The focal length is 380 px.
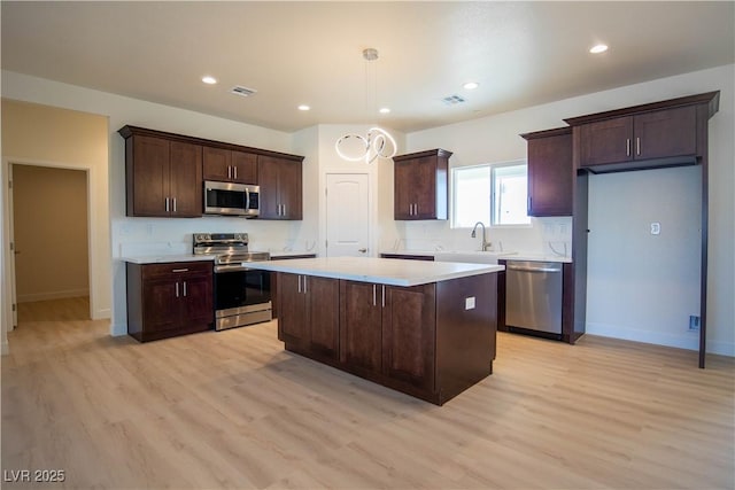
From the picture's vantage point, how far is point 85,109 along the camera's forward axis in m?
4.27

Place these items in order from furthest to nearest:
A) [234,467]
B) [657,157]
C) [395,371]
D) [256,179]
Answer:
[256,179]
[657,157]
[395,371]
[234,467]

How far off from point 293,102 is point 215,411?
3.61m

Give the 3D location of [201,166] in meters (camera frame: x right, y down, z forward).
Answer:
(-2.11, -0.99, 4.86)

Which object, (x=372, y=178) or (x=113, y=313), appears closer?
(x=113, y=313)

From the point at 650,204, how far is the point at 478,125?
7.66 feet

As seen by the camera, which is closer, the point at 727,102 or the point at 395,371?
the point at 395,371

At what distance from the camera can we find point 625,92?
419 cm

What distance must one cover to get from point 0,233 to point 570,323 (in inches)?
210

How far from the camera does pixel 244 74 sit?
3861 millimetres

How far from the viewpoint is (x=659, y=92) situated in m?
3.99

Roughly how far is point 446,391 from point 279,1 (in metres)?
2.95

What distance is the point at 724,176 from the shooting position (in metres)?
3.71

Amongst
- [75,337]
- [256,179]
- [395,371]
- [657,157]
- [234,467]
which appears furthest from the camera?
[256,179]

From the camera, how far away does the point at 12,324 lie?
480 centimetres

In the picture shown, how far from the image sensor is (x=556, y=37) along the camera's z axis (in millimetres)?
3080

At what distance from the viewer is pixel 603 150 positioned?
12.6ft

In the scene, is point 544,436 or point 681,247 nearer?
point 544,436

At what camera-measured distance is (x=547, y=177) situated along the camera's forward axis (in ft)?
14.6

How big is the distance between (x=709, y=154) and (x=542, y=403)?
3.09 metres

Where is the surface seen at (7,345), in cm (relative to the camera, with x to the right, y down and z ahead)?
(-363, 102, 386)

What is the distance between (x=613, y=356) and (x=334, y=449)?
299 centimetres

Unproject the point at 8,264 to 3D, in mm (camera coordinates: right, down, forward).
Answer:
(-4435, 241, 4734)
